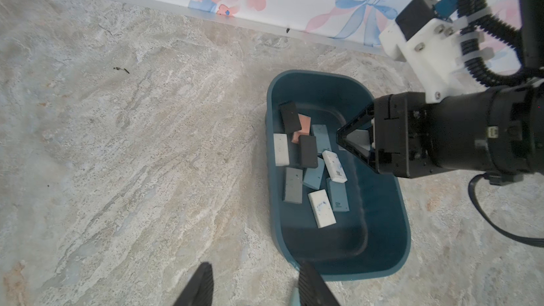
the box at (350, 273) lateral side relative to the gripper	Right
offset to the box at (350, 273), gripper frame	3.7 inches to the right, then 4.9 inches down, then 3.3 inches forward
